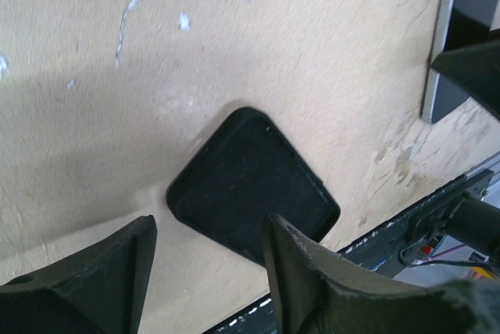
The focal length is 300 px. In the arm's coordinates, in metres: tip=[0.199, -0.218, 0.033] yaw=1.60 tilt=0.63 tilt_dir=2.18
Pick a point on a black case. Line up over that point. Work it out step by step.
Black case: pixel (246, 179)
Spot straight below the gripper: (188, 196)
Gap right in the picture ≈ 0.040 m
Gap up in the picture ≈ 0.000 m
Picture right, in the arm's axes = (cos(yaw), sin(yaw)) = (cos(1.60), sin(1.60)) = (-0.029, 1.000)
Picture up, in the arm's axes = (-sin(yaw), cos(yaw)) = (-1.000, -0.029)
Move = gap right × picture right + gap up × picture up = 0.040 × (-0.029, 1.000) + 0.000 × (-1.000, -0.029) = (-0.001, 0.040) m
Goal = tip + move = (0.199, -0.218) + (-0.001, 0.040) = (0.198, -0.178) m
Distance to move = √((-0.001)² + 0.040²) = 0.040 m
Lined up to begin with (within 0.02 m)? 0.040 ≥ 0.02, so no
